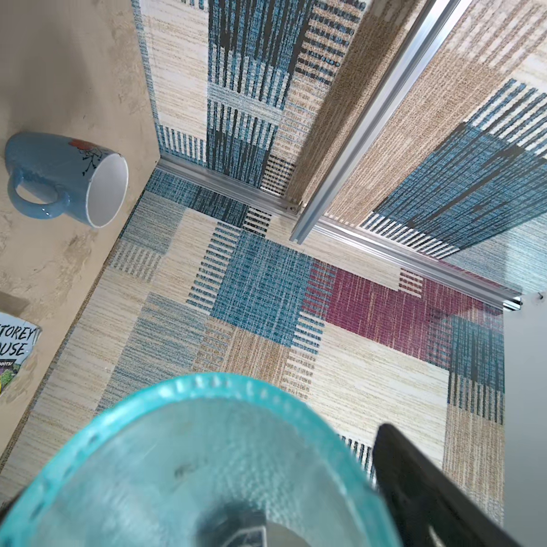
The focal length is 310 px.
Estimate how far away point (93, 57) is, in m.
0.389
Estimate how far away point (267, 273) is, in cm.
72.5
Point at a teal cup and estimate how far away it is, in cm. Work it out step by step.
Pixel: (74, 173)
Edge pixels: (58, 215), (71, 138)
Size in the image = √((71 − 58)² + (215 − 138)²) = 78 px
True size ≈ 7.7 cm
Depth = focal length × true size / size in the image = 310 × 7.7 / 78 = 30.6 cm
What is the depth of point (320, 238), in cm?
77.1
